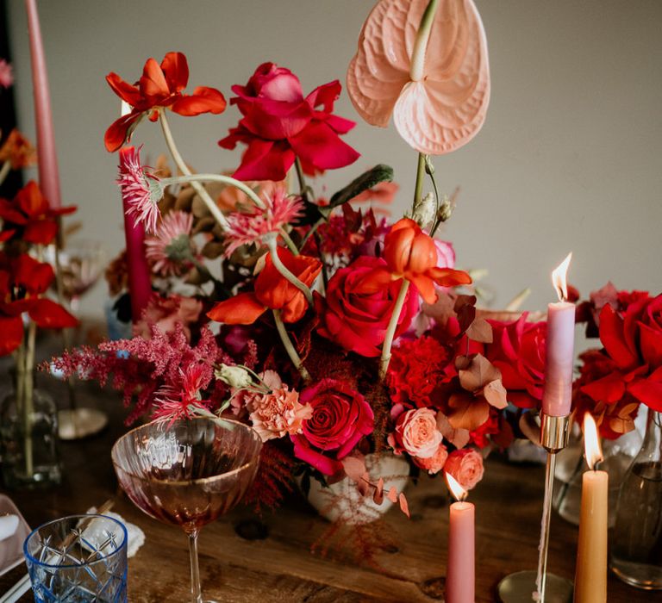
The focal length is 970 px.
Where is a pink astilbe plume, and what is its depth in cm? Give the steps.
Pixel: (146, 365)
Opposite edges: (53, 367), (232, 360)
Apparent size = sqrt((232 - 53)^2 + (367 - 360)^2) = 179 px
True size ≈ 14.9 cm
Depth = focal length * true size / apparent size = 970 * 14.9 / 179 = 80.7 cm
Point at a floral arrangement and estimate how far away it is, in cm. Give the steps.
Pixel: (620, 358)
Opposite edges: (611, 438), (627, 291)
Apparent size = sqrt((627 - 611)^2 + (438 - 291)^2) = 148 px
True size ≈ 12.1 cm
Depth = focal length * true size / apparent size = 970 * 12.1 / 148 = 79.3 cm
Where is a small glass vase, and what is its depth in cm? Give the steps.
Pixel: (578, 466)
Opposite edges: (553, 506), (639, 432)
Apparent size = sqrt((639 - 553)^2 + (506 - 432)^2) = 113 px
True size ≈ 10.9 cm
Depth = focal length * true size / apparent size = 970 * 10.9 / 113 = 93.6 cm
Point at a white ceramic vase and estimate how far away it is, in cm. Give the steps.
Pixel: (351, 497)
Opposite edges: (317, 512), (409, 467)
Apparent size = sqrt((409 - 317)^2 + (512 - 467)^2) = 102 px
True size ≈ 9.2 cm
Depth = focal length * true size / apparent size = 970 * 9.2 / 102 = 87.5 cm
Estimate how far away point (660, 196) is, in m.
1.108
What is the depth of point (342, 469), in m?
0.801
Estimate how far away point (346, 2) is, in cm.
123.1
